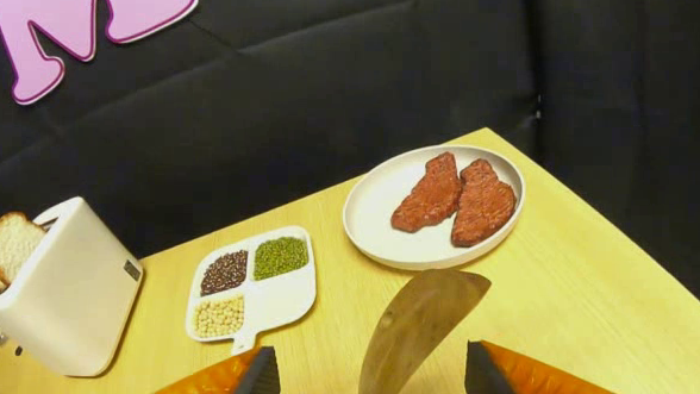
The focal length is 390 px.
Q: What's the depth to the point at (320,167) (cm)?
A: 67.5
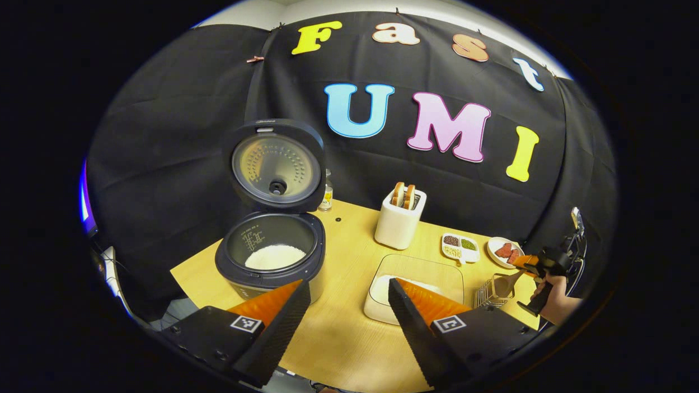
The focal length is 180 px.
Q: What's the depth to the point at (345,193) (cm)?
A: 89.3
